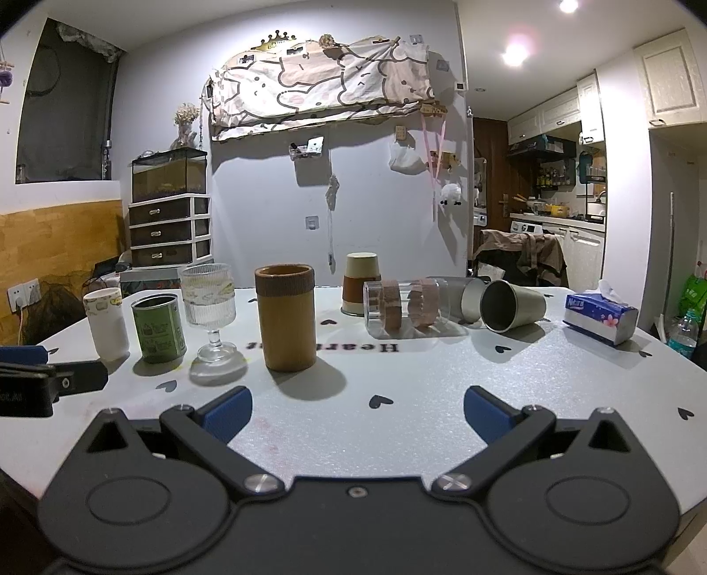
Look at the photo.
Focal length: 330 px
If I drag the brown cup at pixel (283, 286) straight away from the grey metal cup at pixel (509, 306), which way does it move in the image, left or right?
left
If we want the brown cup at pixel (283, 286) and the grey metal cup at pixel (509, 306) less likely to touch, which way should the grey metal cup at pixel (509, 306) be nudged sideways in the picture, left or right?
right
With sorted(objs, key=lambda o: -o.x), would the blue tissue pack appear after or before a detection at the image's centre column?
before
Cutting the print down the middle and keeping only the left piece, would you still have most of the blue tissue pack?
no
